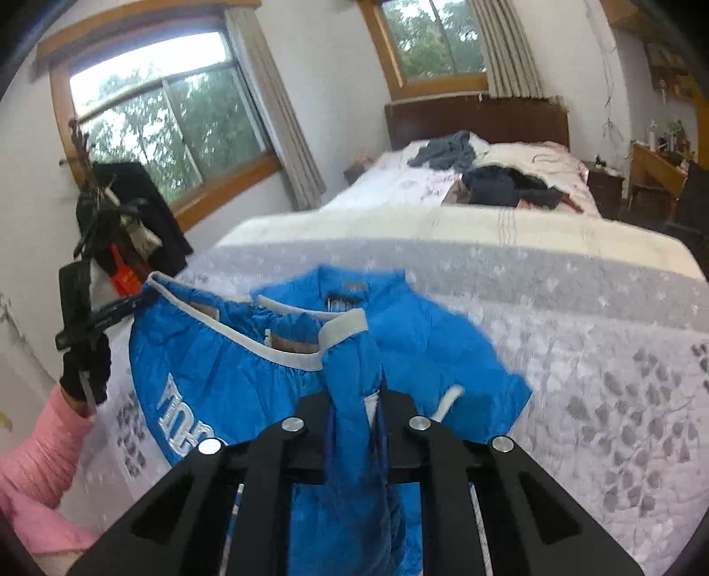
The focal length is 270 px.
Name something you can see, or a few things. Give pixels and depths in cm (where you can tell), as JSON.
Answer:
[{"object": "black garment", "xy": [159, 214], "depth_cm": 104.4}, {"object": "grey leaf-patterned quilt", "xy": [597, 332]}, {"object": "jacket", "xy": [221, 354]}]

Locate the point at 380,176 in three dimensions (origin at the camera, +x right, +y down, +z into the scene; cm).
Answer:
(19.7, -95.7, 193.0)

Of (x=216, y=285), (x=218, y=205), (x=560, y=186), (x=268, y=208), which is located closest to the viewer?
(x=216, y=285)

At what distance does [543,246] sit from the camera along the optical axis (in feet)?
1.243

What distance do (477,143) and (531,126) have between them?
1.939 feet

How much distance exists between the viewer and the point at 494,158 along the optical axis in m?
1.653

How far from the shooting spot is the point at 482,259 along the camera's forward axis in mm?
401

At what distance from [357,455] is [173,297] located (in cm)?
26.4

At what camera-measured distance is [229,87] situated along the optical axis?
1491 mm

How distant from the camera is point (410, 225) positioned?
552mm

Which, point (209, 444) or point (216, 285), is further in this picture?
point (216, 285)

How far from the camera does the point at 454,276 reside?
0.390m

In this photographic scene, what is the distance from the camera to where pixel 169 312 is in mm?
252

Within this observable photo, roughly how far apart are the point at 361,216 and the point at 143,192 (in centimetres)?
110.2

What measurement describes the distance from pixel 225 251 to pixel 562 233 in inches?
34.55

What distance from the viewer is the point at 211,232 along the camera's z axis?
1.614m

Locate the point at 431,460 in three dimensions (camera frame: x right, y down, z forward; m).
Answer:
(0.021, 0.043, 0.063)

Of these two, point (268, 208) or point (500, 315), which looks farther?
point (268, 208)
